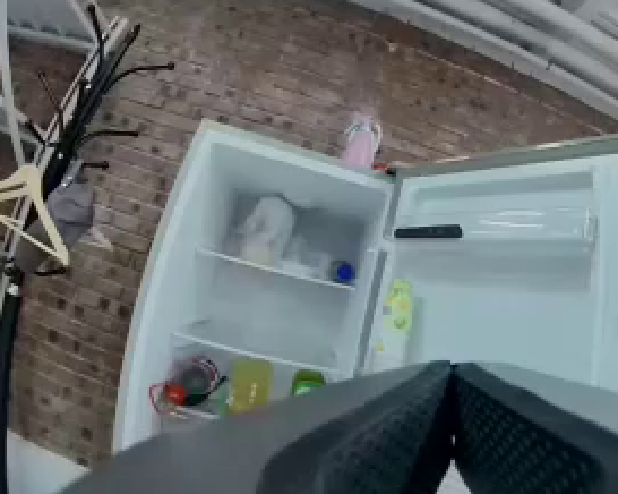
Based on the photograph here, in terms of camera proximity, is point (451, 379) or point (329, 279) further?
point (329, 279)

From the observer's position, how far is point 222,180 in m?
0.943

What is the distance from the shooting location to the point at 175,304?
863mm

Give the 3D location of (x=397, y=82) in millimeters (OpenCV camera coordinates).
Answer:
(360, -749, 1427)

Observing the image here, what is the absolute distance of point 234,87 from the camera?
55.62 inches

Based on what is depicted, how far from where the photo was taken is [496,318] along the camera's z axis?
430 mm

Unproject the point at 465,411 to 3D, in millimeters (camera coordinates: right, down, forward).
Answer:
(43, 52, 93)

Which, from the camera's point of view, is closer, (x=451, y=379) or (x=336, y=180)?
(x=451, y=379)

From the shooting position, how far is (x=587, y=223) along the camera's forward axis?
0.336m

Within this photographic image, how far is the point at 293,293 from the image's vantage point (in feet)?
3.843

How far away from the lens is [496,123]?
140.4cm

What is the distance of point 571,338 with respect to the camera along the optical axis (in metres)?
0.332

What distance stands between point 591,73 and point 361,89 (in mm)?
1226

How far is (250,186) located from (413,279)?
585mm

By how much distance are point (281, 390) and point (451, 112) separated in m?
1.335

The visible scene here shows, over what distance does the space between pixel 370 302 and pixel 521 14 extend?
151.7 centimetres

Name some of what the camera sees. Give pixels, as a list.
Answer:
- fridge shelf (295, 275)

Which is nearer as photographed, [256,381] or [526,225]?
[526,225]
